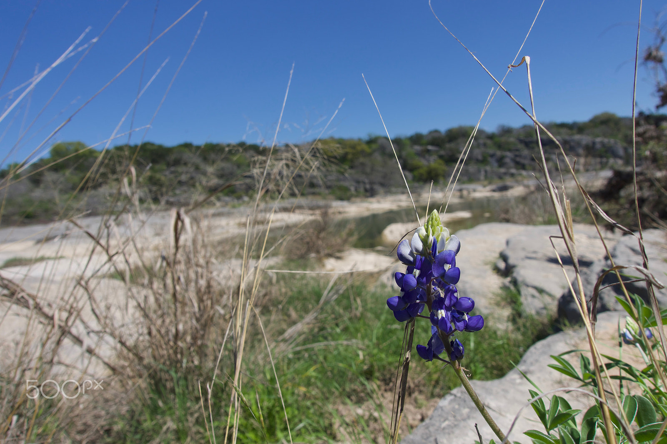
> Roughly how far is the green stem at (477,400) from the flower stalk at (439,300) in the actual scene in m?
0.058
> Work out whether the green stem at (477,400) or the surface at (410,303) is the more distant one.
surface at (410,303)
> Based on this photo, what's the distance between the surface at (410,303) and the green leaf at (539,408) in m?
0.104
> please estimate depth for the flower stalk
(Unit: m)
0.235
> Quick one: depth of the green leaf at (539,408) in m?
0.241
